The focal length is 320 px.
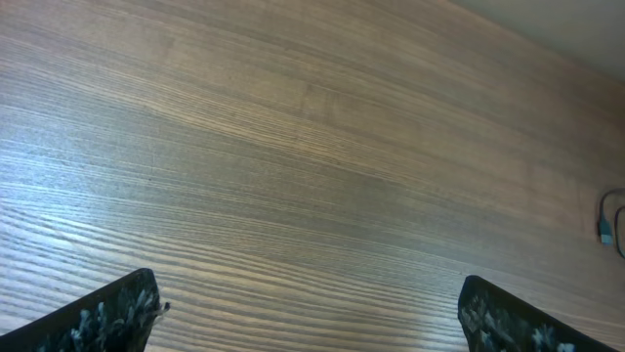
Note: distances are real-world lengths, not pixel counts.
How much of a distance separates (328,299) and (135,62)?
324 mm

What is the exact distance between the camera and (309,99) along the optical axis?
0.396 metres

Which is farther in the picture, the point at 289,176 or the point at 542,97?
the point at 542,97

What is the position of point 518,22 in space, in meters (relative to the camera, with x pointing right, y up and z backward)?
(0.394, 0.298, -0.603)

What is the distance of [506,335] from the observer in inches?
2.94

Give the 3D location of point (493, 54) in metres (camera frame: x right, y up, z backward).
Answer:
(0.322, 0.219, -0.561)

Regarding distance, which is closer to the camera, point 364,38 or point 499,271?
point 499,271

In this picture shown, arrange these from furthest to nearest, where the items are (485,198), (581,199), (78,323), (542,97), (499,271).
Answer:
(542,97) > (581,199) > (485,198) > (499,271) > (78,323)

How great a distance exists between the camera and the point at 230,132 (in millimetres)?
347

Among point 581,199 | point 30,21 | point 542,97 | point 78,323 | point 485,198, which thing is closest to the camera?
point 78,323

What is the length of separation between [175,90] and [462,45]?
468 mm

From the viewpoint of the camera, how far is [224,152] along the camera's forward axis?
1.106 ft

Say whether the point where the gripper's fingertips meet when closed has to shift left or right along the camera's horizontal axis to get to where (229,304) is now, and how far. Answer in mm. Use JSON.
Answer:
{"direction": "left", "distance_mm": 77}

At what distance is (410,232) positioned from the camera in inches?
15.07

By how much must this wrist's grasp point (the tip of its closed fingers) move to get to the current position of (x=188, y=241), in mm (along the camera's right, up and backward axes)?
(-116, -27, -203)

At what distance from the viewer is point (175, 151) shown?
32.0cm

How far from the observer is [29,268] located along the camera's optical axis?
253 mm

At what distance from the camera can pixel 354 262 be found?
1.136 ft

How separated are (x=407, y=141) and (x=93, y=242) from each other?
36.9 centimetres

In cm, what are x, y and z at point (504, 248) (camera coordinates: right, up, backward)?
(25.7, -9.7, -42.3)

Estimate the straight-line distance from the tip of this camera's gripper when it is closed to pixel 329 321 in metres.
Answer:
0.249

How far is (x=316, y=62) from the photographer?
0.420 m

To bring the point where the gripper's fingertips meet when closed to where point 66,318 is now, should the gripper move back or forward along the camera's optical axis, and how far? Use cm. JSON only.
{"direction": "back", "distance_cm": 3.3}

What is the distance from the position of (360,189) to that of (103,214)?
0.264 m

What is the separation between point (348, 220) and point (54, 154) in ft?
0.961

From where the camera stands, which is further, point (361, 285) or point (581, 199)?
point (581, 199)

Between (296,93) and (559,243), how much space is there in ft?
1.437
